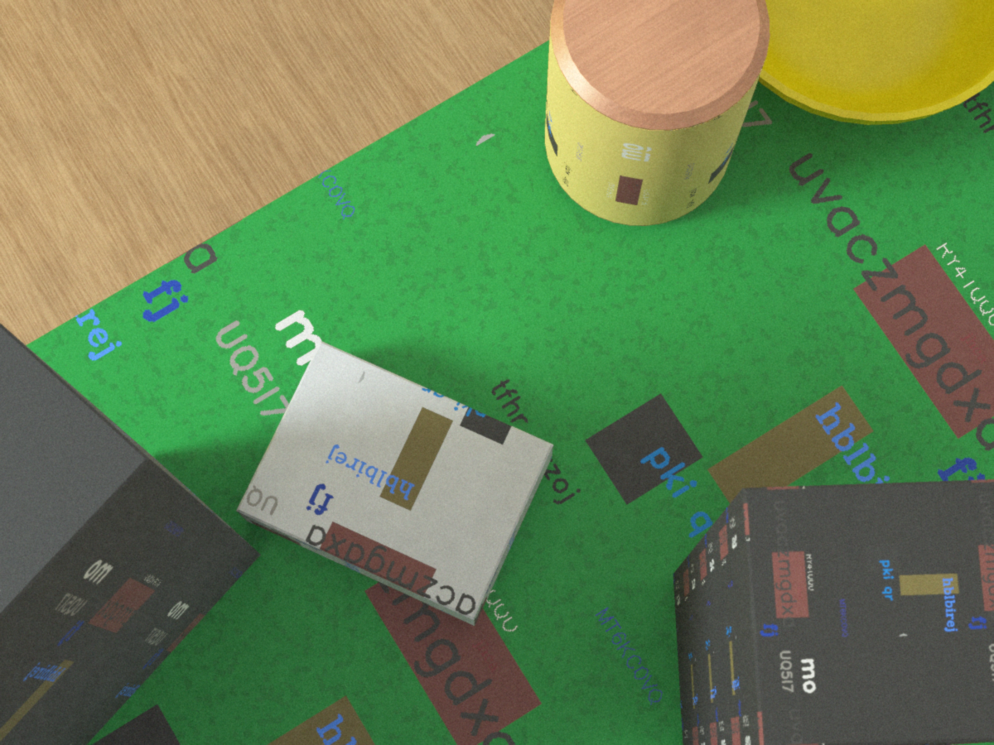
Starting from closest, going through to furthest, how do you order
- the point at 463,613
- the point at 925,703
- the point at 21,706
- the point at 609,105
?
the point at 925,703
the point at 21,706
the point at 609,105
the point at 463,613

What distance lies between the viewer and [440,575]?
0.61 meters

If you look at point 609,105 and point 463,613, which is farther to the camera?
point 463,613

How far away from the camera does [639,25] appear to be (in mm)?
567

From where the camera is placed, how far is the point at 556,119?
2.011ft

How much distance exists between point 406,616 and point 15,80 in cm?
99.2

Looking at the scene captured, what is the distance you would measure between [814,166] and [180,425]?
10.57 inches

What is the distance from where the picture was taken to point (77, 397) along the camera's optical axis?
44.5 cm

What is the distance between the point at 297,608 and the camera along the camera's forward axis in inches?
24.90

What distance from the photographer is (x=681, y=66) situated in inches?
22.17

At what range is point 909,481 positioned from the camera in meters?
0.64

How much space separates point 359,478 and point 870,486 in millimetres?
229

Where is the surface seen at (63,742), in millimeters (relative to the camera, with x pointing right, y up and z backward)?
(-151, -128, -587)

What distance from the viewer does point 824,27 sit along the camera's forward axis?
0.68m

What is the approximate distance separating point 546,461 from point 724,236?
12.0cm

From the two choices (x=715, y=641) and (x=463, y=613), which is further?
(x=463, y=613)

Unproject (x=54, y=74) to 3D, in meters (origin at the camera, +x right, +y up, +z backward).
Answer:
(-0.387, 0.260, -1.478)
